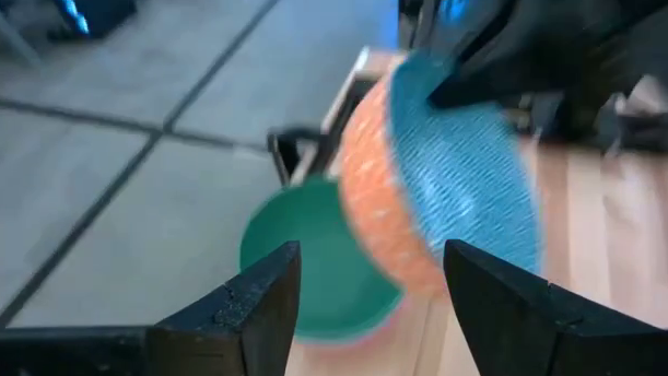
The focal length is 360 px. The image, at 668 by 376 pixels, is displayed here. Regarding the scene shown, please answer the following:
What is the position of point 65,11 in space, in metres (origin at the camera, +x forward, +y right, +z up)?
(2.522, -1.887, 1.238)

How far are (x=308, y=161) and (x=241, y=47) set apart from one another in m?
2.110

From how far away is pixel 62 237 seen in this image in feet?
4.884

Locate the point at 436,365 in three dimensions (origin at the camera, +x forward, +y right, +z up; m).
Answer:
(0.385, 0.114, -0.198)

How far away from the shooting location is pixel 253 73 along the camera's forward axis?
2.176 meters

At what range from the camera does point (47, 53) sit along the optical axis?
8.491 feet

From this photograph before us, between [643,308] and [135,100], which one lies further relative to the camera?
[135,100]

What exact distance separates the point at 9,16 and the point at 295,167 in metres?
3.412

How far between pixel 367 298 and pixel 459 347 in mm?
157

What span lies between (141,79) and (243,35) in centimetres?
74.0

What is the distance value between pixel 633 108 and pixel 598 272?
0.324 meters

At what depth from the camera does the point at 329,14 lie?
2.597 meters

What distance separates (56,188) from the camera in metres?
1.685

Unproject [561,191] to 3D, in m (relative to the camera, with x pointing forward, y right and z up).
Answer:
(0.514, 0.337, -0.006)

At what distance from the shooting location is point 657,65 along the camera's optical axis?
0.140m

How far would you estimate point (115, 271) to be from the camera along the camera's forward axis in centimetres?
136.3

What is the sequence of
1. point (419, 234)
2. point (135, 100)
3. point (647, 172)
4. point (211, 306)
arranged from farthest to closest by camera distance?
point (135, 100) > point (647, 172) > point (419, 234) > point (211, 306)

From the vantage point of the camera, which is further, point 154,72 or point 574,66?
point 154,72

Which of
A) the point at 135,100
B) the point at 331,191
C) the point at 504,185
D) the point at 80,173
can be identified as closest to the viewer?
the point at 504,185

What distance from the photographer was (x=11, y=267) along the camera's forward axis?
4.633 ft

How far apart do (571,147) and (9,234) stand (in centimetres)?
203.3

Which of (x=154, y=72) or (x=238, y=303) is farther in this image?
(x=154, y=72)

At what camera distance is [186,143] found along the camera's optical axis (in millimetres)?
1808
